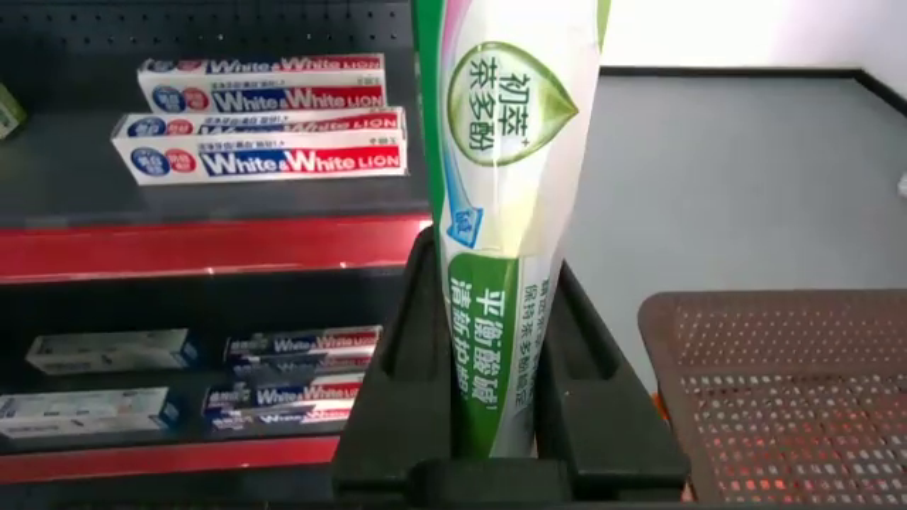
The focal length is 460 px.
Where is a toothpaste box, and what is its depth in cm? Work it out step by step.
Location: (329, 82)
Opposite edges: (142, 87), (384, 81)
Apparent size = √((384 - 142)² + (87 - 81)²) = 242 px
Actual size ≈ 21.3 cm
Distance from the camera = focal length · actual size / apparent size = 460 · 21.3 / 242 = 40.5 cm
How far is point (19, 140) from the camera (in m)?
0.45
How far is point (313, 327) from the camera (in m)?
0.71
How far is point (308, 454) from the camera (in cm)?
65.1
